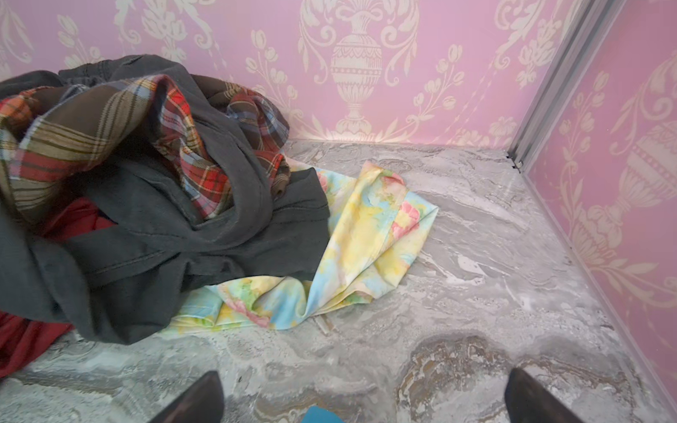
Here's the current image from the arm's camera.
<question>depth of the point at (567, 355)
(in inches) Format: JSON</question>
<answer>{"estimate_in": 10.4}</answer>
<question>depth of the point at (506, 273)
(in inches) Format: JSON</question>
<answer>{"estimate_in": 12.9}</answer>
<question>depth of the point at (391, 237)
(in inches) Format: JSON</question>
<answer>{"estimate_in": 12.3}</answer>
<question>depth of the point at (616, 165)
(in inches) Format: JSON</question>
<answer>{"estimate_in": 14.0}</answer>
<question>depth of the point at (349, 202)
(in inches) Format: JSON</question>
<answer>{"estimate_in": 12.4}</answer>
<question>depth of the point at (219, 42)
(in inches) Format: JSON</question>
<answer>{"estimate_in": 17.6}</answer>
